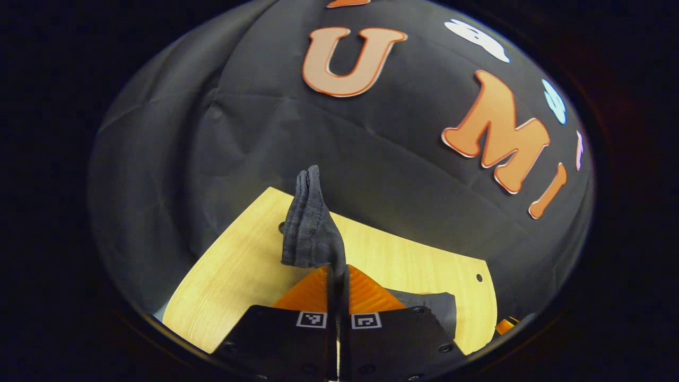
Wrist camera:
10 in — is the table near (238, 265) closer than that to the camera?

no

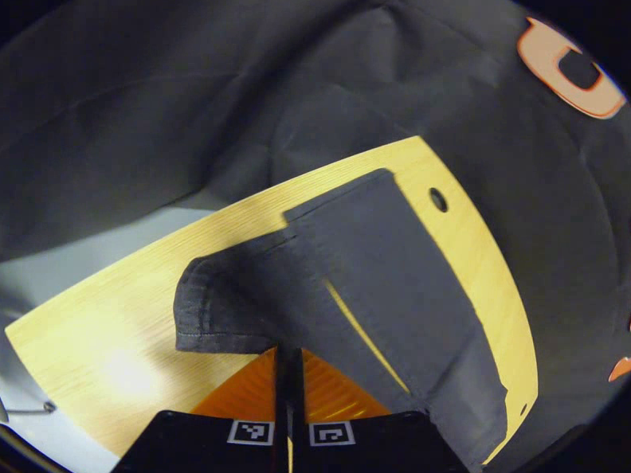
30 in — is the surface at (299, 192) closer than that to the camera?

yes

